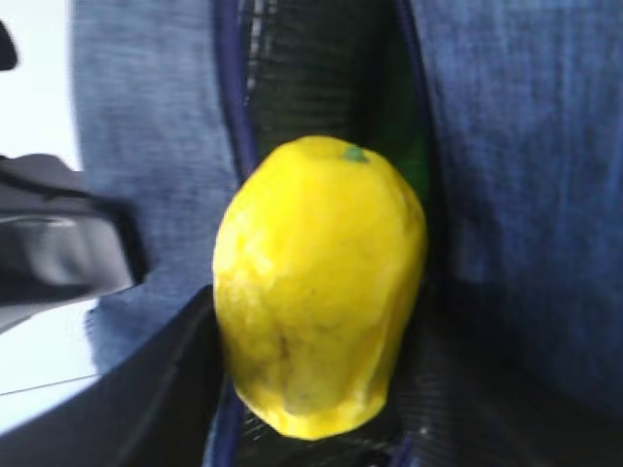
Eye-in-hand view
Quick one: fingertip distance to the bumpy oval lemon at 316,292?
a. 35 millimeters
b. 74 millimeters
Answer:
a
